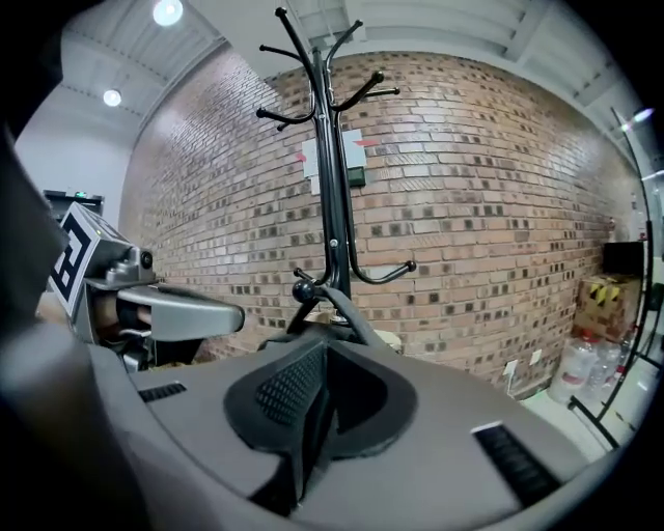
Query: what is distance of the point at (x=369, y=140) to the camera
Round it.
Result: 60 centimeters
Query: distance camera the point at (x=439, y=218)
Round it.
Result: 56 centimeters
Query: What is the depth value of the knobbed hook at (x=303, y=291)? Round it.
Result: 14 centimeters
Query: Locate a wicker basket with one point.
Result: No wicker basket in this image
